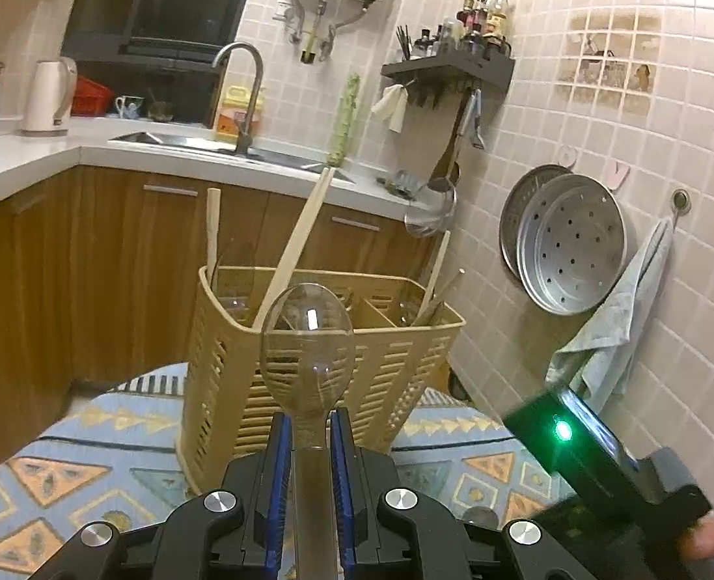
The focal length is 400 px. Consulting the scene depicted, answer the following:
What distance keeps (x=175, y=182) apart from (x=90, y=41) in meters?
0.945

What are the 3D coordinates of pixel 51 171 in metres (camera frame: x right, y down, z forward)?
(-0.633, -0.272, 0.639)

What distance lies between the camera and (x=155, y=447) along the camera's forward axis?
0.835 feet

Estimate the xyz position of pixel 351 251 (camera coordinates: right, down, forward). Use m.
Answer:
(-0.016, -0.109, 1.137)

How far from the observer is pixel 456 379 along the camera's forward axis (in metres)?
1.004

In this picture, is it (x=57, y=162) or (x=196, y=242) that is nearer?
(x=57, y=162)

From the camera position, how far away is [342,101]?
1471 millimetres

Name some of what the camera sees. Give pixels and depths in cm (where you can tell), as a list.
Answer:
- towel [619, 318]: 51.6 cm
- clear plastic spoon [308, 344]
- beige slatted utensil basket [378, 364]: 24.8 cm

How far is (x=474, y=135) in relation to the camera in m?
0.988

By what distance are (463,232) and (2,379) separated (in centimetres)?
117.0

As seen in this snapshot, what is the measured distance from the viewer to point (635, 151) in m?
0.582

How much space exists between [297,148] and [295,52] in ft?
1.300

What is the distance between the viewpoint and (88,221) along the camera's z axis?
86.8cm

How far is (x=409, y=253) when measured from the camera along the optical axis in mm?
1193

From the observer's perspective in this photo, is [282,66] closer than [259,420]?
No

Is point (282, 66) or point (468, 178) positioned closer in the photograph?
point (468, 178)

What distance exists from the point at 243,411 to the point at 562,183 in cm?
73.4

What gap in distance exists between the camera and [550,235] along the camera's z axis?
30.08 inches
